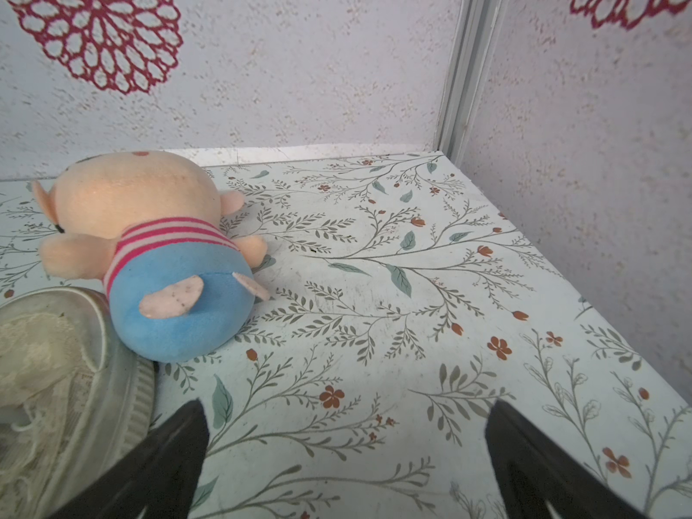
farther from camera: the boy doll at 162,277 than the spot at pixel 591,316? (yes/no) No
In this picture, how far from the camera is the spot at pixel 507,206? 38.4 centimeters
Distance from camera to the spot at pixel 641,299: does it exceed 40 centimeters? (yes/no) No
How much is the distance from the boy doll at 162,277 to the spot at pixel 641,299? 36.5 centimeters
From this vantage point, how far off is the spot at pixel 676,100? 20.8 centimeters
State how much farther from the camera the spot at pixel 254,213 is than the spot at pixel 514,367. 12.3 centimeters
Give the depth of the spot at pixel 183,191 relative to the camera. 20.9 centimeters
